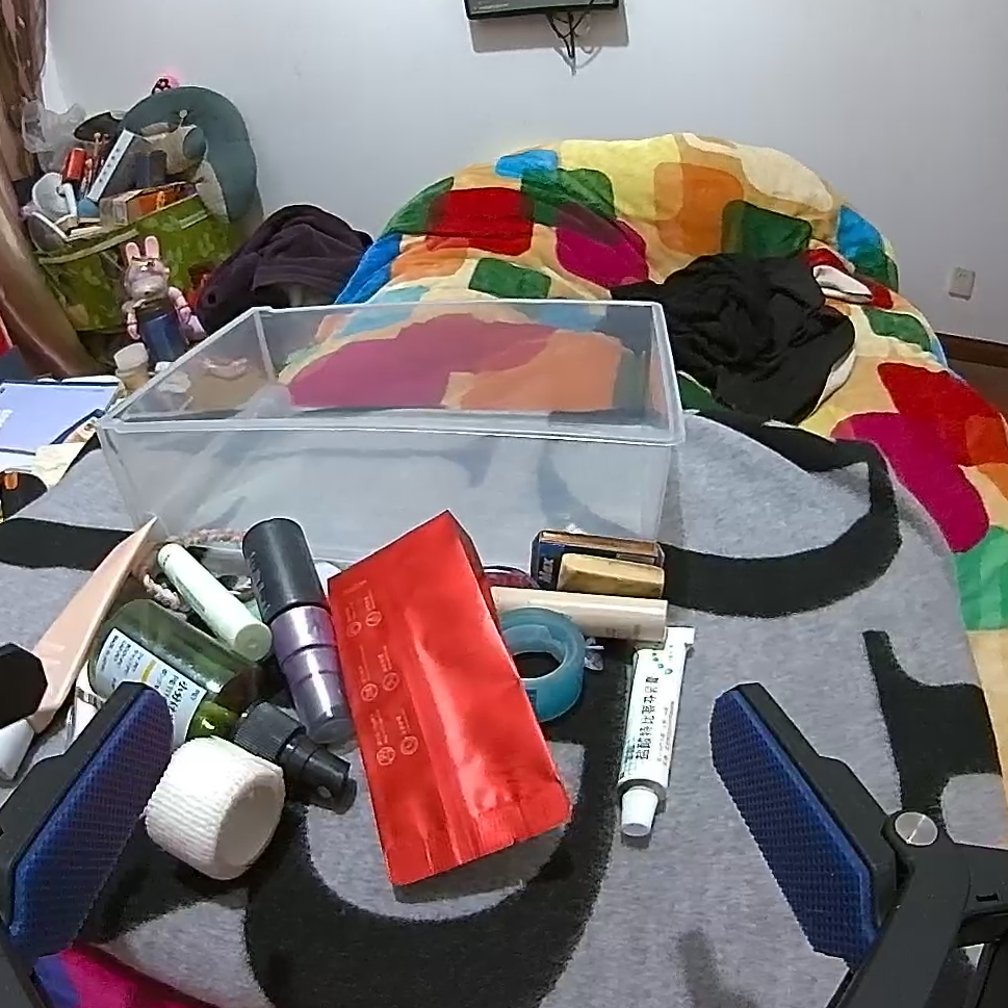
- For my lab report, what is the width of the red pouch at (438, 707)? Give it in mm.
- 53 millimeters
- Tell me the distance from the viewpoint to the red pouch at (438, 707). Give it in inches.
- 7.3 inches
